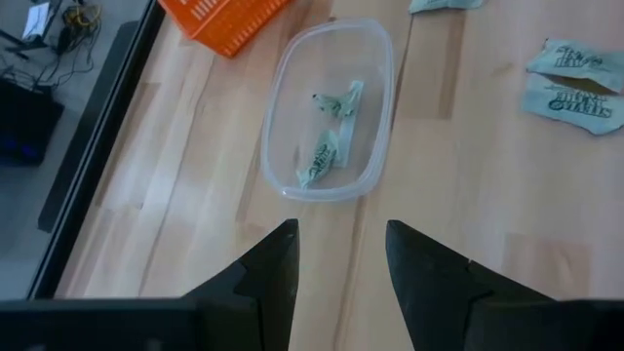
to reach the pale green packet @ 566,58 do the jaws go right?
yep
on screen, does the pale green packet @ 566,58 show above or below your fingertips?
Above.
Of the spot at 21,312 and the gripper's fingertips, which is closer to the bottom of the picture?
The spot at 21,312.
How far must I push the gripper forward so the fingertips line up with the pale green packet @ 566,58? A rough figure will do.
About 5 inches.
